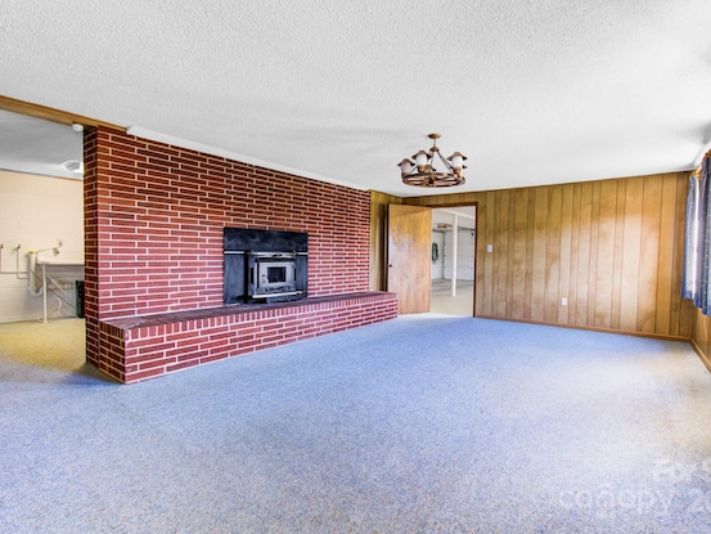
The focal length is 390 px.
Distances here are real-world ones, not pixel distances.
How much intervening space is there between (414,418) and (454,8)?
7.35 ft

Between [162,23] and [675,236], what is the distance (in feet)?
19.0

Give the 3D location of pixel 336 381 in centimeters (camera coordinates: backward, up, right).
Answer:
(-313, -93, -15)

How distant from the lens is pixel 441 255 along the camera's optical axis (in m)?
15.9

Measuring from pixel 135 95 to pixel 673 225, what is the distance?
236 inches

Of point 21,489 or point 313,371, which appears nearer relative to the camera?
point 21,489

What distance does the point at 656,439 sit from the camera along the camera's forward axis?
6.98ft

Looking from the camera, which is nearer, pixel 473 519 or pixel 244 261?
pixel 473 519

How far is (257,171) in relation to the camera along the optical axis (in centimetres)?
474

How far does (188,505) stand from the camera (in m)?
1.62

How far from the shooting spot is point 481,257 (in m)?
6.30

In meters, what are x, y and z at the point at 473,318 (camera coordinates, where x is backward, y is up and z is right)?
(-6.20, -0.84, 1.94)

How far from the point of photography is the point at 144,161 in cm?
373

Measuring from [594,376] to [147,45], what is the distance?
13.2 ft

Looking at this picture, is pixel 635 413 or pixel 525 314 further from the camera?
pixel 525 314

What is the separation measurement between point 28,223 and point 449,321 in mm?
6366

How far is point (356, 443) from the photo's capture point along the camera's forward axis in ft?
6.93

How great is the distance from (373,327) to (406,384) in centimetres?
240

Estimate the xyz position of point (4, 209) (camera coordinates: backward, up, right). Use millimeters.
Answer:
(-5591, 800, -4845)

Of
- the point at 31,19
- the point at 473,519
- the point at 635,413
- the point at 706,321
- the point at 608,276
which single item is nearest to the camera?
the point at 473,519

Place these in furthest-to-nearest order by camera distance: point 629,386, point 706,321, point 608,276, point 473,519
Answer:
1. point 608,276
2. point 706,321
3. point 629,386
4. point 473,519

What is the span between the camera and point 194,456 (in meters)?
2.01

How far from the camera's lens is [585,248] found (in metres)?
5.36
